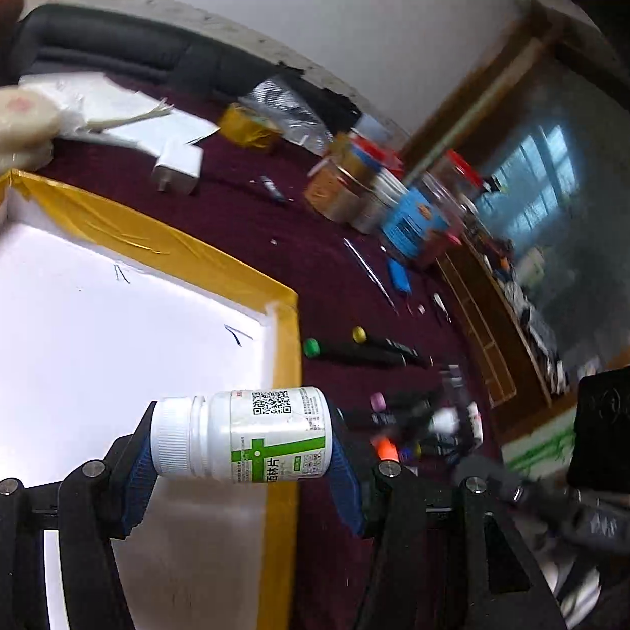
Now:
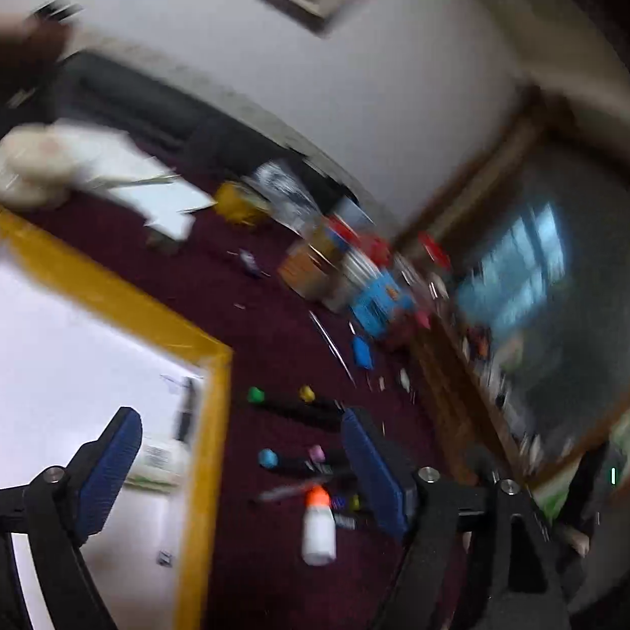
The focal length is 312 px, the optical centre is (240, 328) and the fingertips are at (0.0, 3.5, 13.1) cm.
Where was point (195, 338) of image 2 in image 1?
[256, 282]
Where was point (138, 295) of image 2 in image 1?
[183, 238]
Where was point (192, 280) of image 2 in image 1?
[219, 217]
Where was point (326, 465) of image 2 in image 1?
[389, 414]
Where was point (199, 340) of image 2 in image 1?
[260, 284]
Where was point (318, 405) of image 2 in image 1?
[372, 343]
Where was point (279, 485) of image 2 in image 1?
[352, 442]
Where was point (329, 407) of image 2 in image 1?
[385, 346]
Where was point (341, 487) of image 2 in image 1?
[405, 437]
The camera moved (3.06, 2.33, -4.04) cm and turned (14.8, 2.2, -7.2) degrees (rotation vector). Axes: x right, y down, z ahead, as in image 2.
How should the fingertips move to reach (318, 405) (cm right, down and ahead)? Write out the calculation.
Match in image 1: (372, 343)
Lens distortion: too large to triangulate
Depth by eye ≈ 33.0 cm
Right of the camera ≈ 8.5 cm
Down from the camera ≈ 8.4 cm
From the fingertips = (right, down, depth) − fingertips = (8.5, 8.4, 33.0) − (0.0, 3.5, 13.1) = (8.5, 4.9, 19.9) cm
Is that point where the fingertips would close? no
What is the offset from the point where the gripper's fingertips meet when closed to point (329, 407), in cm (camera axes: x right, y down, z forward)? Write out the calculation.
Match in image 1: (385, 346)
Lens distortion: too large to triangulate
Depth by eye ≈ 33.7 cm
Right of the camera ≈ 10.1 cm
Down from the camera ≈ 9.0 cm
From the fingertips = (right, down, depth) − fingertips = (10.1, 9.0, 33.7) − (0.0, 3.5, 13.1) = (10.1, 5.5, 20.6) cm
Is that point where the fingertips would close? no
